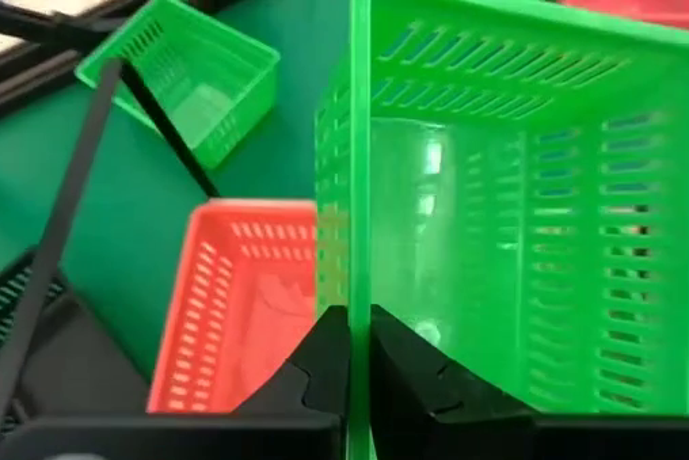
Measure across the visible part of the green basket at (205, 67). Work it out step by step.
True size ≈ 15.0 cm
Edge pixels: (122, 26), (258, 121)
Size in the image = √((258 − 122)² + (121 − 26)²) = 166 px
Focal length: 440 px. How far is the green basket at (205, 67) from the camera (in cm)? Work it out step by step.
Distance from the camera = focal length × true size / size in the image = 440 × 15.0 / 166 = 39.8 cm
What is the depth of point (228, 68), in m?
0.40
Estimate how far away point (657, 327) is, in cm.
15.0
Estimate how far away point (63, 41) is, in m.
0.41
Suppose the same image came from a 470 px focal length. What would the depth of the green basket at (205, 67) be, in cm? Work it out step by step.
Distance from the camera = focal length × true size / size in the image = 470 × 15.0 / 166 = 42.5 cm
